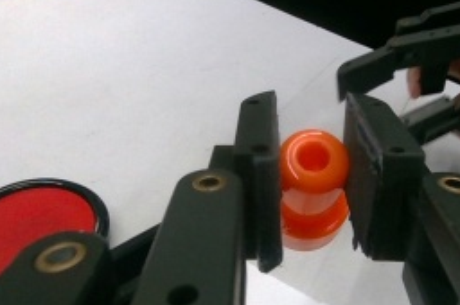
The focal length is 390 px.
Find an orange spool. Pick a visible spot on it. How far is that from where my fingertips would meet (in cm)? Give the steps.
Where the fingertips would meet: pixel (301, 146), depth ≈ 10.8 cm
Orange spool: pixel (313, 153), depth ≈ 10.3 cm
Forward = object depth - fingertip depth = 10.3 - 10.8 = -0.5 cm
Right of the fingertips ≈ 0.3 cm
Down from the fingertips ≈ 0.2 cm
Distance = √(forward² + right² + down²) = √((-0.5)² + 0.3² + 0.2²) = 0.6 cm
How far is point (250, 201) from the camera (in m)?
0.082
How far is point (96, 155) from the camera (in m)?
0.254
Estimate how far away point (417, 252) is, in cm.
7.9
